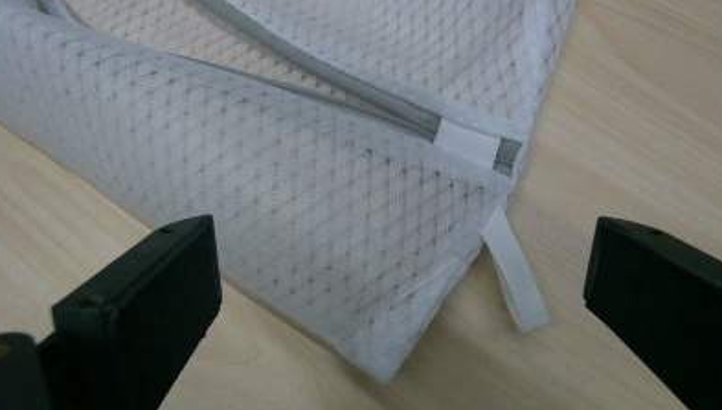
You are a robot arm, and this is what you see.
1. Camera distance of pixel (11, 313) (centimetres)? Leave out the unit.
15.0
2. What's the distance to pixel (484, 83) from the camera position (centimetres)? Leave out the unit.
16.2
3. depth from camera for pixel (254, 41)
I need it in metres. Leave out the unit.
0.178
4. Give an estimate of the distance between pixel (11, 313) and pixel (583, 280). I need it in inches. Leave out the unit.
8.4
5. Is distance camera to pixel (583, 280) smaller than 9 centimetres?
Nope
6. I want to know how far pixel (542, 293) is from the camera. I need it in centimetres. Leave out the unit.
14.6
